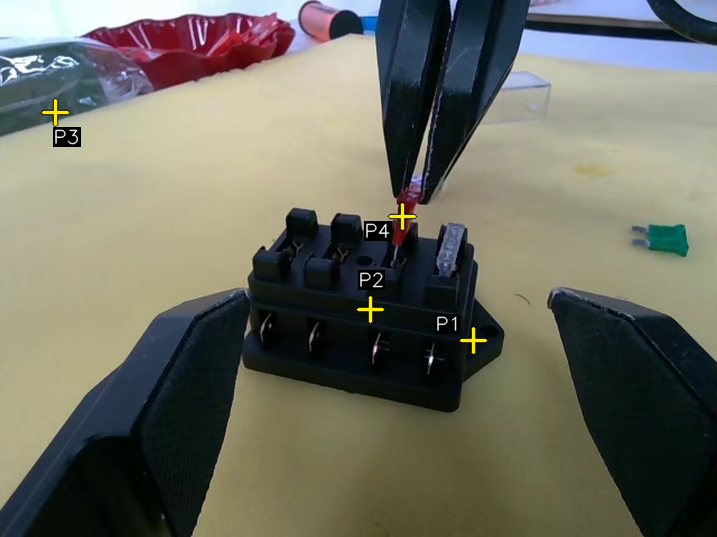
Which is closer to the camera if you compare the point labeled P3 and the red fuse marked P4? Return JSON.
{"value": "red fuse marked P4"}
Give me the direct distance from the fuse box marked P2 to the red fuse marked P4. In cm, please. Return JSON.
{"value_cm": 3.0}
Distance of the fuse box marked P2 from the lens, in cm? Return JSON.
{"value_cm": 12.1}
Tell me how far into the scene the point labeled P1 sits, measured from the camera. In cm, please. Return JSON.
{"value_cm": 13.6}
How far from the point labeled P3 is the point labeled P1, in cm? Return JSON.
{"value_cm": 38.8}
